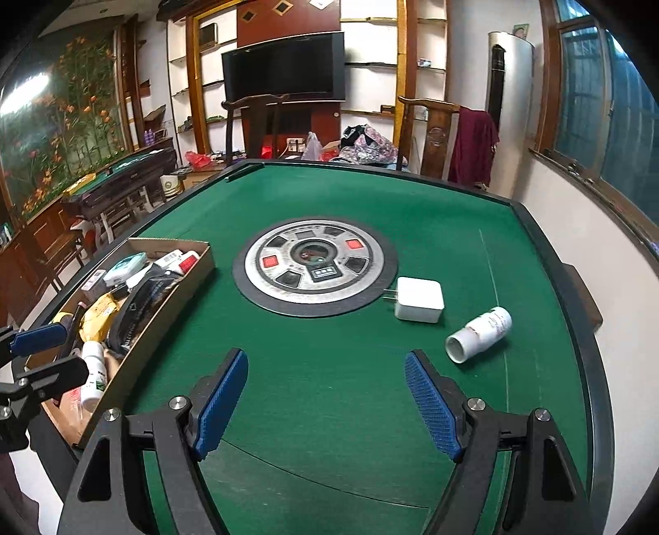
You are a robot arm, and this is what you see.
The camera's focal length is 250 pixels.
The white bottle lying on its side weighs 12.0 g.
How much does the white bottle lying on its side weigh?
It weighs 12.0 g.
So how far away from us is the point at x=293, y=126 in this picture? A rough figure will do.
205 cm
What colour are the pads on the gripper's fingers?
The pads on the gripper's fingers are blue.
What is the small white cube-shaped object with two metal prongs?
It is a plug-in power adapter, or charger.
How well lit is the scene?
Brightly and fairly evenly lit
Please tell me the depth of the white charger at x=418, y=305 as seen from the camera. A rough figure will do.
25 cm
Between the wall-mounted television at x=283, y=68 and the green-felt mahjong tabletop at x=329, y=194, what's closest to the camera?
the green-felt mahjong tabletop
